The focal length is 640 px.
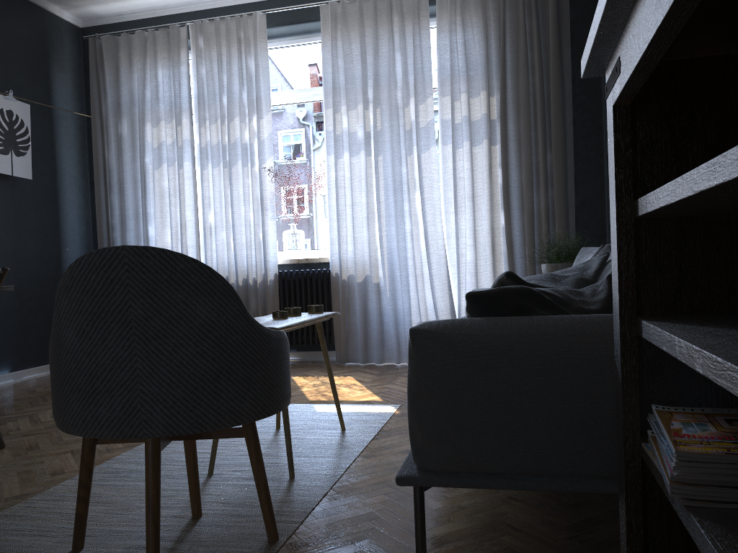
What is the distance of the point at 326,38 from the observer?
4905 mm

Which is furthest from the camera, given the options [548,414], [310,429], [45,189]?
[45,189]

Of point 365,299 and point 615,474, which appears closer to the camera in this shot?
point 615,474

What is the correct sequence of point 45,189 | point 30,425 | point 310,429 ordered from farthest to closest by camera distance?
point 45,189, point 30,425, point 310,429

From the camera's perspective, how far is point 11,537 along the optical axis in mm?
1839

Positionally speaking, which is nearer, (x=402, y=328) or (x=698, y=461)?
(x=698, y=461)

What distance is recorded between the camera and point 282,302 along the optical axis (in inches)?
201

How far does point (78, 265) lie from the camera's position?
1.47 m

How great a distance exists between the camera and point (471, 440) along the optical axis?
1.50 m

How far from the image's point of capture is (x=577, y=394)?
1429 mm

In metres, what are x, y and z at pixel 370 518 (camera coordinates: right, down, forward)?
(0.01, 0.68, 1.87)

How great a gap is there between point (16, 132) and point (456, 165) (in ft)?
10.6

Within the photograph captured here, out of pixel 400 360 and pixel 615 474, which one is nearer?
pixel 615 474

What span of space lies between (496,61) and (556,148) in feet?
2.54

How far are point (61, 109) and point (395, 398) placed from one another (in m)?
3.71

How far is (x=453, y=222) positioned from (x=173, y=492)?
3.10 m

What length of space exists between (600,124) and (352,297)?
222cm

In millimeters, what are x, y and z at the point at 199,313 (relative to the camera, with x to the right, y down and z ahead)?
(-401, 64, 1517)

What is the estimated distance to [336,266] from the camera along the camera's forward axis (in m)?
4.95

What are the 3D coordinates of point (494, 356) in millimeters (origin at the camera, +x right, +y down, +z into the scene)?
(290, 160, 1473)

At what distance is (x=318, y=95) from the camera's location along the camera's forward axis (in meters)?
5.31

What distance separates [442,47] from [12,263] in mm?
3574

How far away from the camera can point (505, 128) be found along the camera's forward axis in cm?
457
